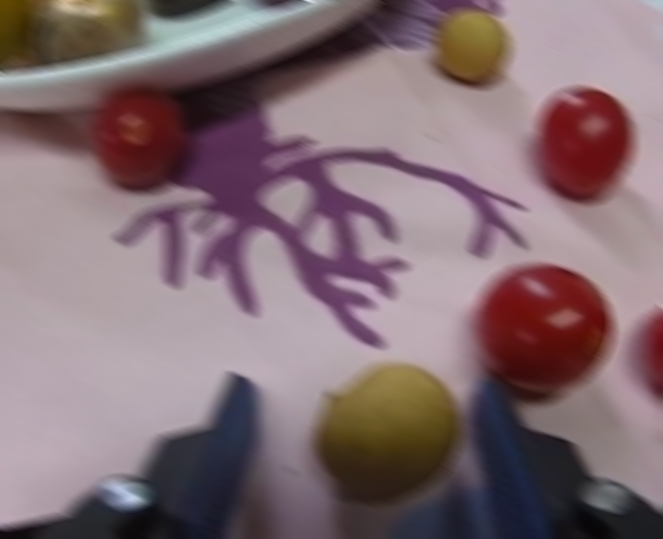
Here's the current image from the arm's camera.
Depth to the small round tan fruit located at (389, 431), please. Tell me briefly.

It's about 10.3 cm away.

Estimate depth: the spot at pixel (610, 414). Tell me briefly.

The depth is 12.0 cm.

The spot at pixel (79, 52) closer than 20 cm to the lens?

yes

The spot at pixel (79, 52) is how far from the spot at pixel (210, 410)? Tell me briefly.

I get 12.2 cm.

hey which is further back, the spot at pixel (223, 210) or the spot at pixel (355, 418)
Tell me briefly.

That's the spot at pixel (223, 210).

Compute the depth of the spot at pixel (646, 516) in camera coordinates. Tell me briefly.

Around 6.8 cm.

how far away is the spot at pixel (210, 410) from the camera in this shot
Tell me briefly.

Close to 12.7 cm.

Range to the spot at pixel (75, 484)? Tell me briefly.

Maybe 11.6 cm.

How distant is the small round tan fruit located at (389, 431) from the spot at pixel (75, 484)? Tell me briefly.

approx 7.5 cm

